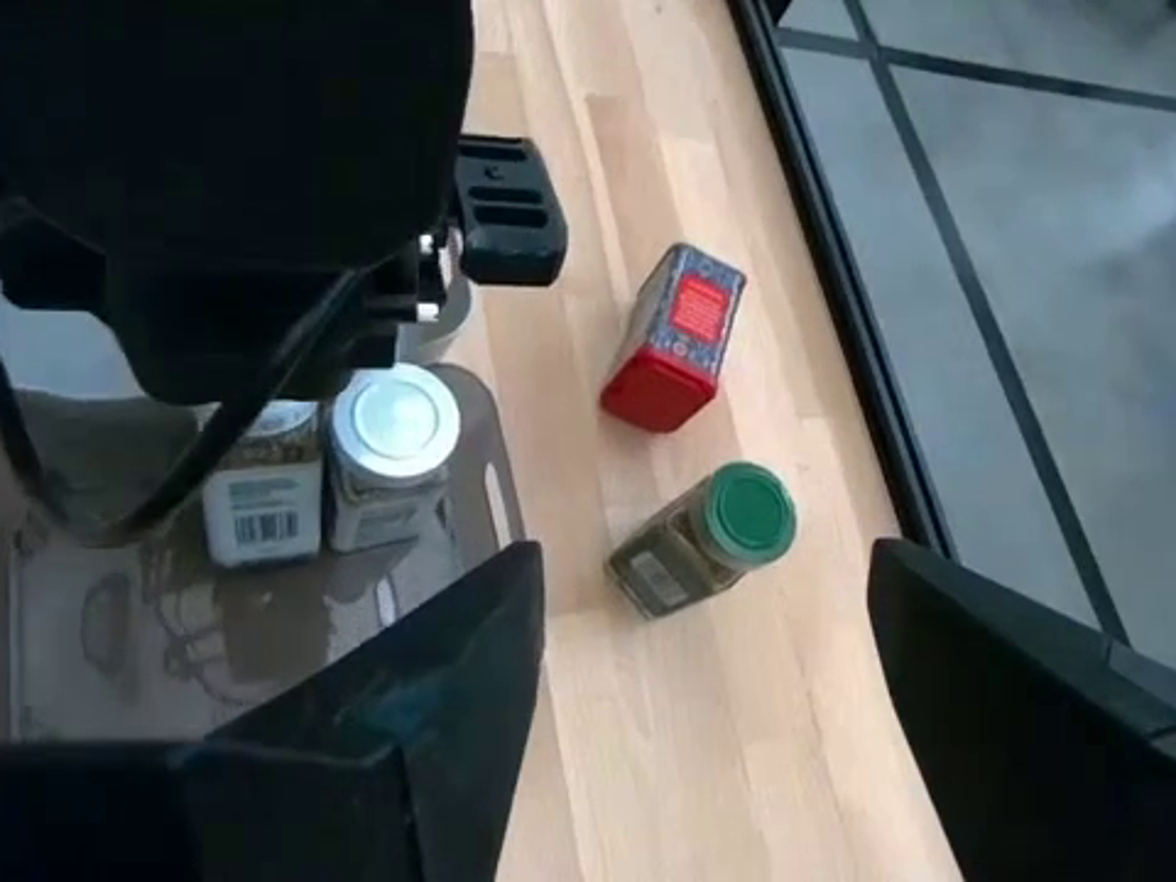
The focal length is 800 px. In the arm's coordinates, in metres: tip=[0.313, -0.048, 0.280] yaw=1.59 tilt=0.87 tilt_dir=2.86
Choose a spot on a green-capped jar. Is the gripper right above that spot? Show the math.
Green-capped jar: at (694, 545)
Going straight down, the gripper lands at: (437, 747)
Error right in the image ≈ 0.090 m
Error up in the image ≈ 0.078 m
Image right, in the arm's axes = (cos(yaw), sin(yaw)) = (cos(1.59), sin(1.59)) = (-0.019, 1.000)
Image up, in the arm's axes = (-sin(yaw), cos(yaw)) = (-1.000, -0.019)
Move = error right × image right + error up × image up = 0.090 × (-0.019, 1.000) + 0.078 × (-1.000, -0.019) = (-0.080, 0.089) m
Target = tip + move = (0.313, -0.048) + (-0.080, 0.089) = (0.233, 0.041) m
Length of the move = √((-0.080)² + 0.089²) = 0.120 m
Lined up (within 0.02 m)? 0.120 ≥ 0.02, so no
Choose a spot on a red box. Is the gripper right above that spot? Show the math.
Red box: at (672, 331)
Going straight down, the gripper lands at: (437, 747)
Error right in the image ≈ 0.088 m
Error up in the image ≈ 0.196 m
Image right, in the arm's axes = (cos(yaw), sin(yaw)) = (cos(1.59), sin(1.59)) = (-0.019, 1.000)
Image up, in the arm's axes = (-sin(yaw), cos(yaw)) = (-1.000, -0.019)
Move = error right × image right + error up × image up = 0.088 × (-0.019, 1.000) + 0.196 × (-1.000, -0.019) = (-0.198, 0.084) m
Target = tip + move = (0.313, -0.048) + (-0.198, 0.084) = (0.115, 0.036) m
Length of the move = √((-0.198)² + 0.084²) = 0.215 m
Lined up (within 0.02 m)? 0.215 ≥ 0.02, so no
